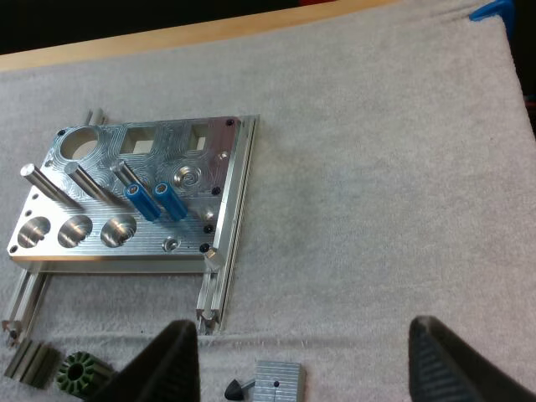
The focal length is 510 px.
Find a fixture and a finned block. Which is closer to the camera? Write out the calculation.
Fixture: pixel (201, 152), depth ≈ 57.1 cm
Finned block: pixel (275, 378), depth ≈ 44.9 cm
Compare the depths: 44.9 < 57.1
Closer: finned block
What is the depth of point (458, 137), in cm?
57.8
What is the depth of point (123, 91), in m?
0.738
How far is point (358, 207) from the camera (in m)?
0.556
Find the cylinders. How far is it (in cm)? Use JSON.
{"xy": [172, 203], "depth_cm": 50.6}
